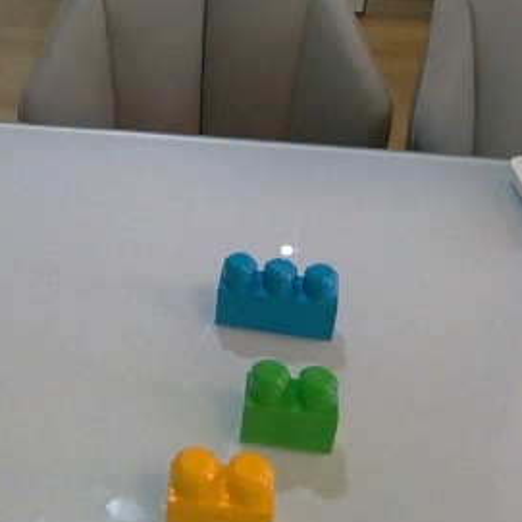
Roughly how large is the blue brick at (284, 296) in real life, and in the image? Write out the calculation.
Actual span ≈ 9.2 cm
Edge pixels: (218, 287), (336, 304)
Span in the image = √((336 - 218)² + (304 - 287)²) = 119 px
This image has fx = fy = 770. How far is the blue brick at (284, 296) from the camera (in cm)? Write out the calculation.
Depth = focal length · actual span / span in the image = 770 · 9.2 / 119 = 59.5 cm
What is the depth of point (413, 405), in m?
0.559
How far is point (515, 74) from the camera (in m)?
0.979
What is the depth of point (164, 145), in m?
0.904
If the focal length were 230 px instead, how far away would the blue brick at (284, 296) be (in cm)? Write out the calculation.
Depth = focal length · actual span / span in the image = 230 · 9.2 / 119 = 17.8 cm
